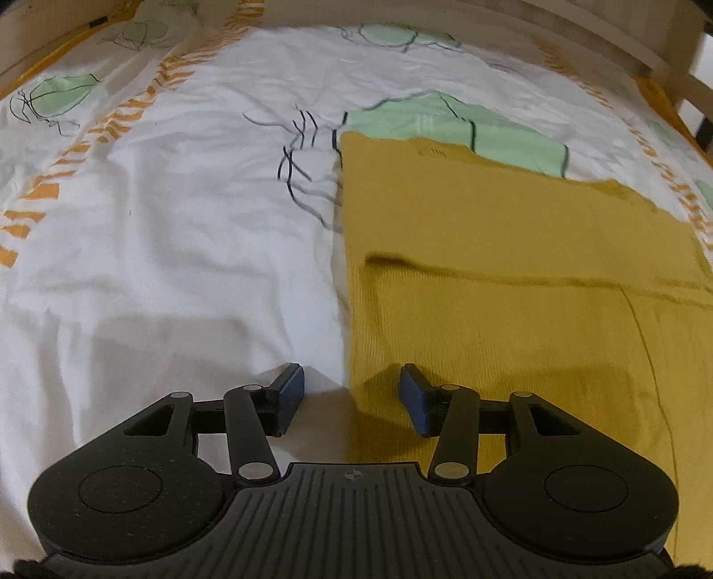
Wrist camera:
Find the depth of the mustard-yellow knit garment near 513,267. Use cm. Digits only.
18.1
How far away does point 263,222 sit from the point where this was shot? Use cm. Digits only.
18.9
The white sheet near 156,223 or point 574,106: which one is farther away from the camera?
point 574,106
how much further back is point 164,87 compared to point 381,112
Use cm. Digits only.
4.6
